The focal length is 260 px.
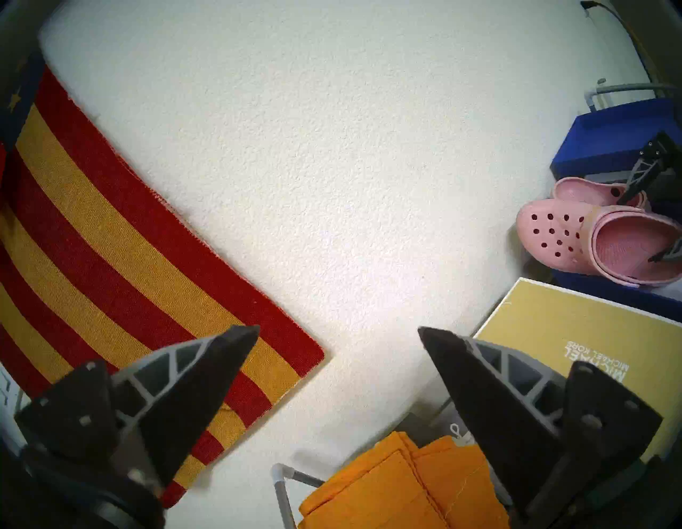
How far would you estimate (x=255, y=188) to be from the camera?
28.7cm

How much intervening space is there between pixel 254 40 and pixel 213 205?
0.636 feet

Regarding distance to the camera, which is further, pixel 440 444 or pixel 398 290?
pixel 398 290

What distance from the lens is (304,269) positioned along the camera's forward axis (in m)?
0.322

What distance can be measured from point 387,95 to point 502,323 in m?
0.329

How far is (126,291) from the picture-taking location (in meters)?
0.258

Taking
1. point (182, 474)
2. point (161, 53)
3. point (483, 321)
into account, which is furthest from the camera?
point (483, 321)

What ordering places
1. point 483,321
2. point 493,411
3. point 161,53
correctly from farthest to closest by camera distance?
point 483,321, point 161,53, point 493,411

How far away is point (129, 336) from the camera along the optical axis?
10.49 inches

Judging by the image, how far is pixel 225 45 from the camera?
24.5 centimetres

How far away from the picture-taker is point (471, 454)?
0.238 m

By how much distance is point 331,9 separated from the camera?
0.881 feet

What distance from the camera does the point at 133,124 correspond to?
0.234m

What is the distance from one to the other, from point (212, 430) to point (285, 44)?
0.488m

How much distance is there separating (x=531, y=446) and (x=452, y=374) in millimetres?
35

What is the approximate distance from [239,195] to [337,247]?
0.131m

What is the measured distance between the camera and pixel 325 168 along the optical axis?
30.6 cm

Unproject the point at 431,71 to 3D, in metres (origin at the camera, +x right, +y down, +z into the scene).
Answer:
(0.127, -0.263, 0.322)

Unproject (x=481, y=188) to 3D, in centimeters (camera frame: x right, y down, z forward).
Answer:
(21.9, -11.4, 38.1)

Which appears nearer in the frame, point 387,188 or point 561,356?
point 561,356

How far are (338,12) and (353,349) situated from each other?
1.458ft

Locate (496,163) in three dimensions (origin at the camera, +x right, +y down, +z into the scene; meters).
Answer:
(0.249, -0.157, 0.382)

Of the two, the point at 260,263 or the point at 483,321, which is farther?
the point at 483,321
